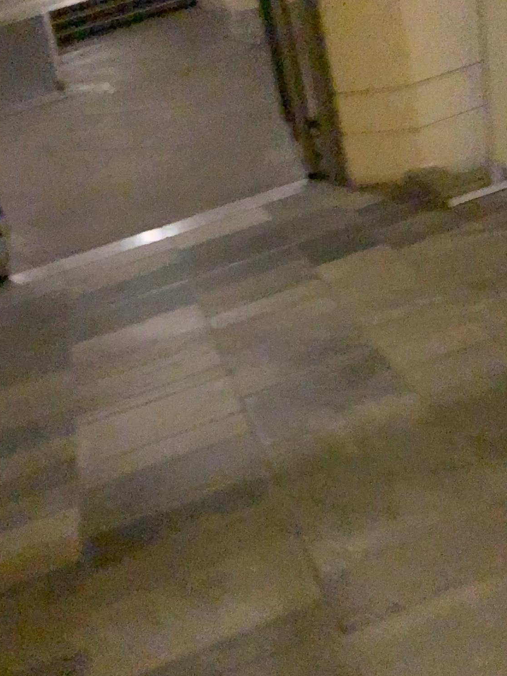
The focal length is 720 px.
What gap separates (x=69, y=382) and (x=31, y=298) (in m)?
0.83

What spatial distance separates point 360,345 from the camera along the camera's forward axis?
221 centimetres

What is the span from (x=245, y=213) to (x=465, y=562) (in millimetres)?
2224

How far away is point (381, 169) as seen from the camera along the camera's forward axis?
10.5 feet

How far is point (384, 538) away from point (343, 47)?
2167 mm

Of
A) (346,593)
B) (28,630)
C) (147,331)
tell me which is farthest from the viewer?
(147,331)

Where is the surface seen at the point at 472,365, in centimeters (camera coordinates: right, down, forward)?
(61, 8, 199)

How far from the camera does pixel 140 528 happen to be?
5.84ft

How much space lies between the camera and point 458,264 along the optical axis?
2.48 meters

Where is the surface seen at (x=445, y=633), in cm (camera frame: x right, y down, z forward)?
(36, 56, 135)

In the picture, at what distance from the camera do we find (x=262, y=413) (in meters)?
2.05

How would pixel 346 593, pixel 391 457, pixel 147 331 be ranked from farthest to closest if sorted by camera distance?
1. pixel 147 331
2. pixel 391 457
3. pixel 346 593

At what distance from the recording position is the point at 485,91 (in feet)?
8.65

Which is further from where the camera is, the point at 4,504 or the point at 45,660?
the point at 4,504

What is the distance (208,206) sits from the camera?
11.7 feet

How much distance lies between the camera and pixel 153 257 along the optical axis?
3.20 meters

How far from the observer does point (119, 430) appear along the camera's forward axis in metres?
2.15

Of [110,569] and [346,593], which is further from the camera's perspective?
[110,569]

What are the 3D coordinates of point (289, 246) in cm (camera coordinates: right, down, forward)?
(15, -37, 294)

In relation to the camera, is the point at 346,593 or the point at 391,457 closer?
the point at 346,593

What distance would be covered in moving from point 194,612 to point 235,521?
0.85ft

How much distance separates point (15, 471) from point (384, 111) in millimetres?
2063

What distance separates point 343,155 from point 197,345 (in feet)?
4.32
